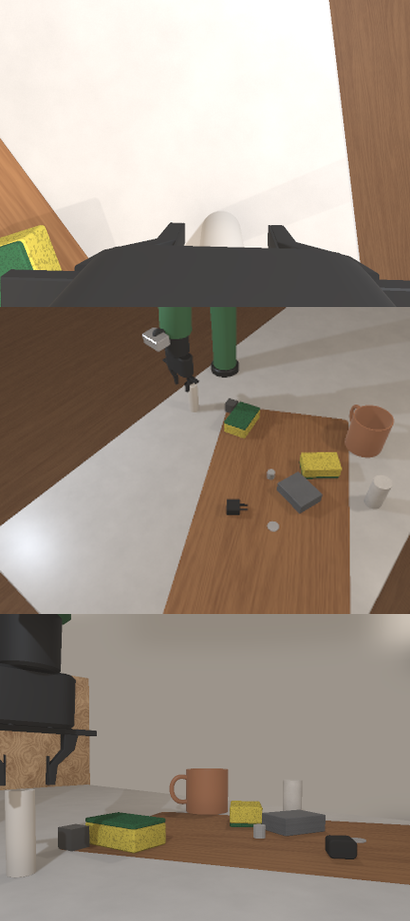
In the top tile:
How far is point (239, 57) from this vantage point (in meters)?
0.241

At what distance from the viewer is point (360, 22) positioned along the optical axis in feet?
3.168

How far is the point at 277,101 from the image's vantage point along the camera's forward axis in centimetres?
24.4

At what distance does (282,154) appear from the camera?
25.0 centimetres

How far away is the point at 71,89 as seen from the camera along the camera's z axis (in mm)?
248

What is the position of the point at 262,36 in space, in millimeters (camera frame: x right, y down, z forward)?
(40, -81, 238)

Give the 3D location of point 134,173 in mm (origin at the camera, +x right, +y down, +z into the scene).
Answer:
(-50, 14, 255)

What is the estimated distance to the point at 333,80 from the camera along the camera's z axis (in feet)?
0.791

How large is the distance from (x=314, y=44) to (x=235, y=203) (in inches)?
4.95

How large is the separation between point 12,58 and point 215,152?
0.156 meters

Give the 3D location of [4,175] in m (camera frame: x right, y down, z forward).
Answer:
(-0.143, 0.015, 0.258)

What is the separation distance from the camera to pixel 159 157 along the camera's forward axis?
25.3cm

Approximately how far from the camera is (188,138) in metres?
0.250

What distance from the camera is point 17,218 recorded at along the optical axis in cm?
26.2
